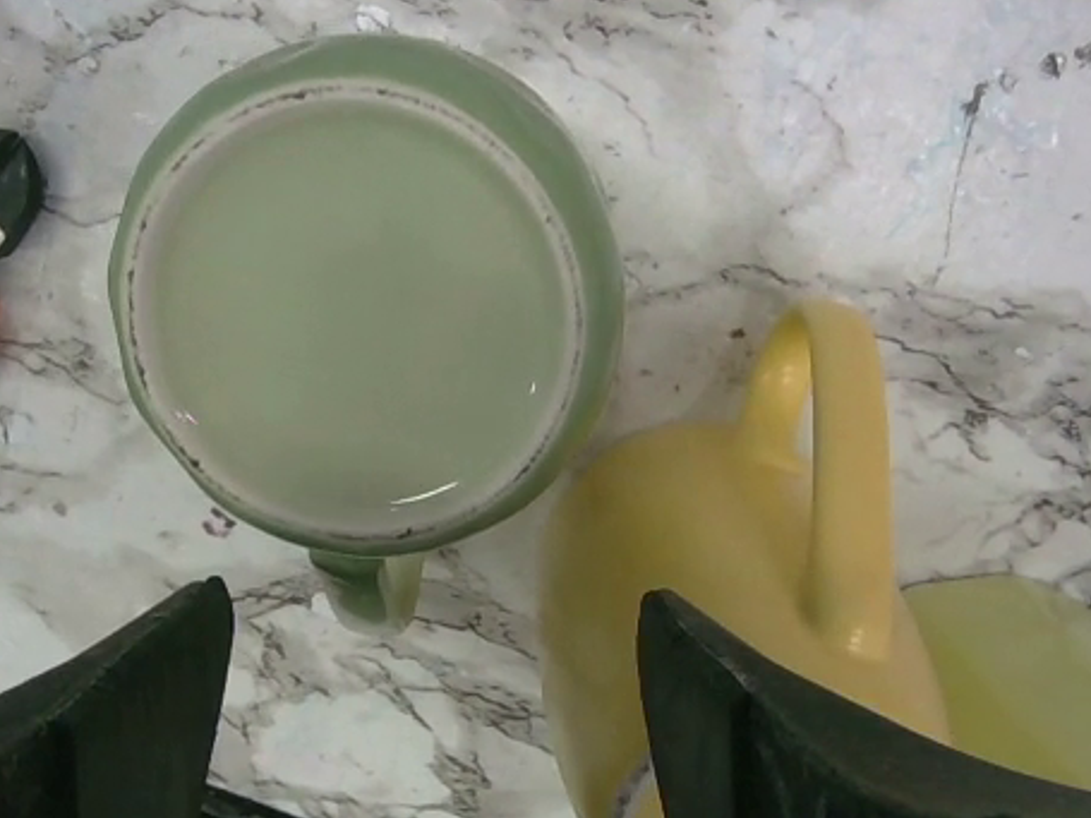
A guess about which side of the yellow mug @ (x=746, y=603) the sage-green ceramic mug @ (x=363, y=303) is on turned out incorrect. Which side was guessed, left or right? Right
To put a marker next to the sage-green ceramic mug @ (x=363, y=303) on the side nearest the yellow mug @ (x=746, y=603), should it go on the left or right of the sage-green ceramic mug @ (x=363, y=303) in the photo? Right
